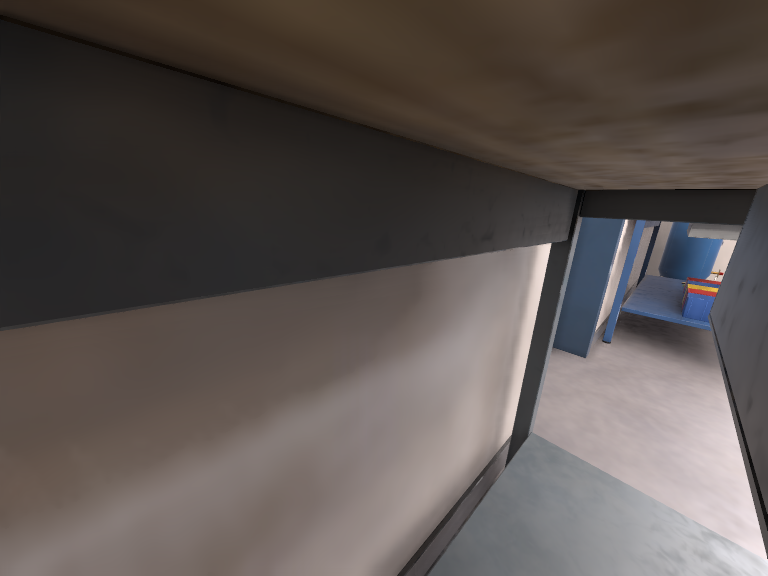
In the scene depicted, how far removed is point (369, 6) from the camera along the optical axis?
0.261 feet

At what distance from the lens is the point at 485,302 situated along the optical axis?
1.842 ft

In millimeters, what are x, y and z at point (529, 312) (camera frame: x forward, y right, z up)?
(774, 396, -67)

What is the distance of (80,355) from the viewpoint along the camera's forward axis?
17.3 cm

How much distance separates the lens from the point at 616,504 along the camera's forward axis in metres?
0.56

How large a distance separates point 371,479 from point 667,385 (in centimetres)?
176.3

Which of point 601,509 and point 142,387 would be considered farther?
point 601,509

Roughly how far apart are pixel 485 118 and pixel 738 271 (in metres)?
0.20

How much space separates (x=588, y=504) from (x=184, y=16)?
833 millimetres

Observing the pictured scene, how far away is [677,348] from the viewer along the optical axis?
1.84m

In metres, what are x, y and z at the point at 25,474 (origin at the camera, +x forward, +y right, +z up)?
(0.168, -0.212, -0.110)

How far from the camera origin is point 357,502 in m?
0.41

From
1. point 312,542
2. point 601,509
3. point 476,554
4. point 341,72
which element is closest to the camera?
point 341,72

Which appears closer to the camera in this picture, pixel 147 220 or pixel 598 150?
pixel 147 220

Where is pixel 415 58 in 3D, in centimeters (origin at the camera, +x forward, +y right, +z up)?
(10.6, 1.2, 8.5)

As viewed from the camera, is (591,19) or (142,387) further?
(142,387)

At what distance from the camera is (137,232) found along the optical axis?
0.411ft

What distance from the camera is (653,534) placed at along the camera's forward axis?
51.1cm

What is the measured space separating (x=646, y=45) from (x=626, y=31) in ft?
0.04

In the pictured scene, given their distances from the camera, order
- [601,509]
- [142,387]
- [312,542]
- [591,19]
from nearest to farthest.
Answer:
[591,19], [142,387], [312,542], [601,509]

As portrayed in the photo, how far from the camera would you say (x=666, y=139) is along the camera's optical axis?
19.5 centimetres

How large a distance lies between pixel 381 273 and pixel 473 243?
0.373ft

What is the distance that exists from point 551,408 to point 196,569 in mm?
1326
